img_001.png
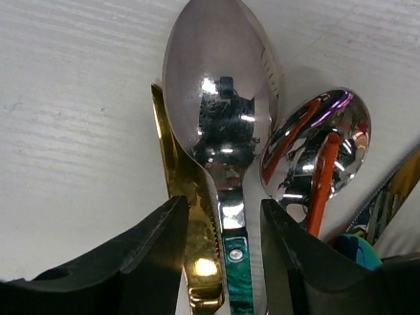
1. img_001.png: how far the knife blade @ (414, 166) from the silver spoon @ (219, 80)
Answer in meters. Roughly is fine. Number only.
0.10
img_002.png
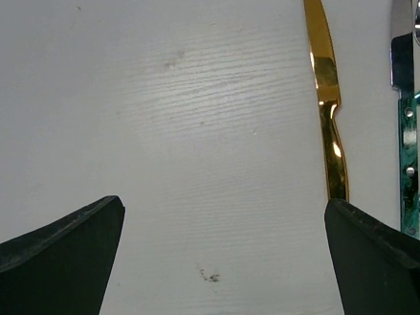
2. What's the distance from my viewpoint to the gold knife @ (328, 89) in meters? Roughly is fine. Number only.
0.30
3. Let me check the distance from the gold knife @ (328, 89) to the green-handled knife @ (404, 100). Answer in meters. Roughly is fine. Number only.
0.06
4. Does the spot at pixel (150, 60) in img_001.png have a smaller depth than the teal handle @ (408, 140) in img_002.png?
yes
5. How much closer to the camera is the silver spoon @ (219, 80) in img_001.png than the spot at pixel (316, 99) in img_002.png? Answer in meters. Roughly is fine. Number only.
0.17
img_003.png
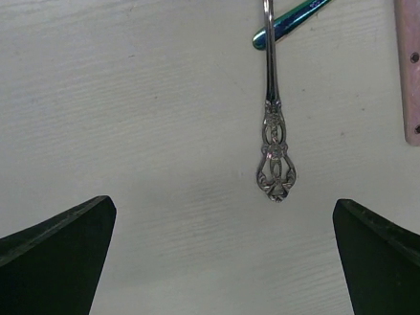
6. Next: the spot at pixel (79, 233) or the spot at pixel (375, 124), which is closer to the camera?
spot at pixel (79, 233)
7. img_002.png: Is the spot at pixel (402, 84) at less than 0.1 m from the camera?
no
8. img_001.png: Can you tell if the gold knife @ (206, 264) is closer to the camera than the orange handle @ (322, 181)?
no
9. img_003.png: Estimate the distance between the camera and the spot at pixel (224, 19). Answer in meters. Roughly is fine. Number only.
0.21
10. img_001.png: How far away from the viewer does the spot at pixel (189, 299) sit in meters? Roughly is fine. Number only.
0.19
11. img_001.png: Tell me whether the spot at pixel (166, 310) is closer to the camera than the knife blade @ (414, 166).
yes
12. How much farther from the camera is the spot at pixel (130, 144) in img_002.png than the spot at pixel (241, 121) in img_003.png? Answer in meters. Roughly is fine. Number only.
0.10
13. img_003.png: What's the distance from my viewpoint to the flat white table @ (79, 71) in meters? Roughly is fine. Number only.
0.21
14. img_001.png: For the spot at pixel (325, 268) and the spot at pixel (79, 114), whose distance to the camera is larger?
spot at pixel (79, 114)
